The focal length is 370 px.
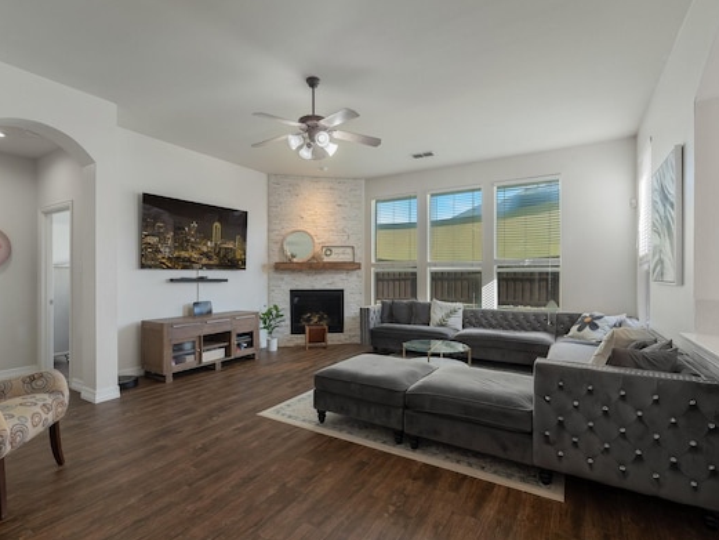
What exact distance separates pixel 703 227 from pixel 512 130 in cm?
282

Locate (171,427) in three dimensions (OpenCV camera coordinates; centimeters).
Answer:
(-154, 129, 298)

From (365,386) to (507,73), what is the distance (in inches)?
114

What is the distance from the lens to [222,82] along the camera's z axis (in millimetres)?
3347

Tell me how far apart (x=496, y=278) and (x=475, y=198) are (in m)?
1.32

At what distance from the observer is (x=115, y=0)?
92.4 inches

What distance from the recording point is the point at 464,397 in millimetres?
2467

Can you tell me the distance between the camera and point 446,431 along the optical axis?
2.52m

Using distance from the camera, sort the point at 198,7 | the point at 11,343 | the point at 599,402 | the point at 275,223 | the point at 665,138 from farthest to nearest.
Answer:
the point at 275,223 → the point at 11,343 → the point at 665,138 → the point at 198,7 → the point at 599,402

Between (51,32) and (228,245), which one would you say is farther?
(228,245)

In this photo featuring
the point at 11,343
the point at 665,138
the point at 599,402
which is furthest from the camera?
the point at 11,343

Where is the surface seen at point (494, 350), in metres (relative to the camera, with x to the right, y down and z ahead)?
(1.78, 1.06, 4.94)

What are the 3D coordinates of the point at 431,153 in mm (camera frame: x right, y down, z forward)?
(1037, -1680, 5502)

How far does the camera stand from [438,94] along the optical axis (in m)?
3.65

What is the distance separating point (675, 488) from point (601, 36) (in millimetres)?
2917

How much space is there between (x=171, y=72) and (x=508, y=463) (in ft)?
13.1

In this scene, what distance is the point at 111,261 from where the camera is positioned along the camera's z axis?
370 cm

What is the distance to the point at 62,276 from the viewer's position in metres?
5.32

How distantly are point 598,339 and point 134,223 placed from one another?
573cm

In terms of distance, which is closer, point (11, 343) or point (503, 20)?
point (503, 20)

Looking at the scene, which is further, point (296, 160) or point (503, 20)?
point (296, 160)

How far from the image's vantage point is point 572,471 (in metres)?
2.10

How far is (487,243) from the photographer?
19.3 ft
